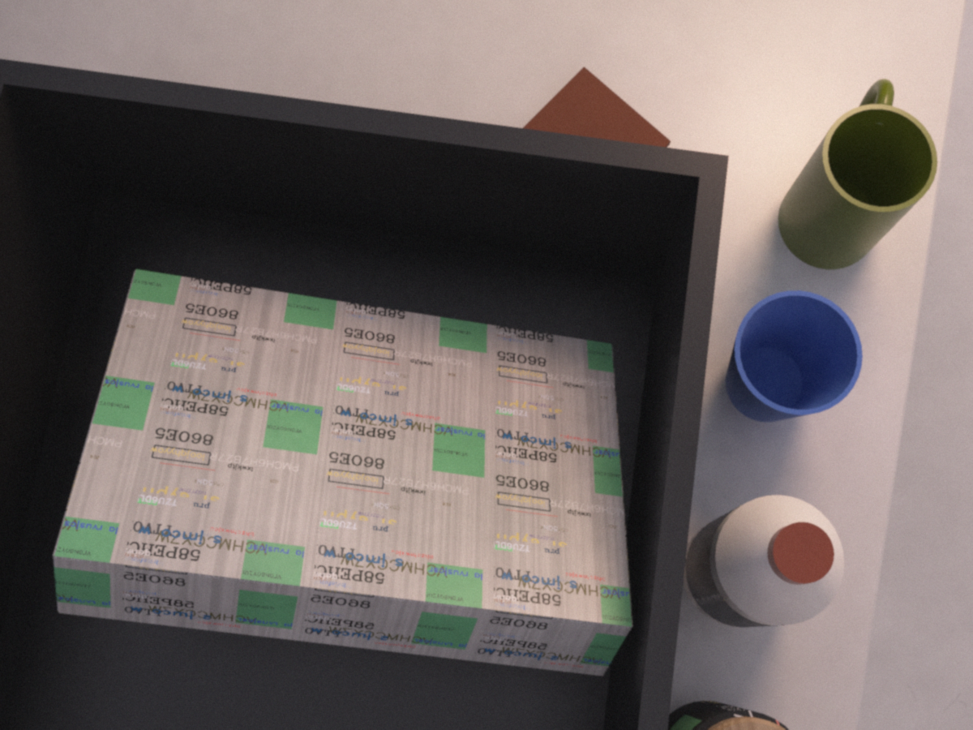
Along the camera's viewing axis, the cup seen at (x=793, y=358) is 80 cm out.
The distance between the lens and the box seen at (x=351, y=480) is 65 cm.
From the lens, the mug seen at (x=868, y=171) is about 80 cm away.
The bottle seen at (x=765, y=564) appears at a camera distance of 63 cm.
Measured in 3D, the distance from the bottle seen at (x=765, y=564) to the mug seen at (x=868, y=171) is 30 cm.
